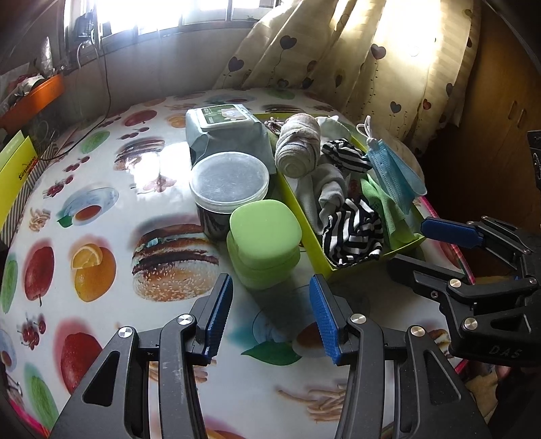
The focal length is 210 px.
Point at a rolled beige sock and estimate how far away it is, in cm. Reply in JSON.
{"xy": [297, 148], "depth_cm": 18.8}
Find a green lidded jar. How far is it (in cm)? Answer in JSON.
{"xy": [264, 236], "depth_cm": 14.0}
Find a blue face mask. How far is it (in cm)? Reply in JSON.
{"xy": [392, 172], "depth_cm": 19.2}
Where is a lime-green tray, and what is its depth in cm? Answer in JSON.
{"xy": [402, 245], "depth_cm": 18.8}
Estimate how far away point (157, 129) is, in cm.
33.3
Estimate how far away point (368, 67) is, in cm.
54.1
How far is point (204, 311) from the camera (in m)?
0.083
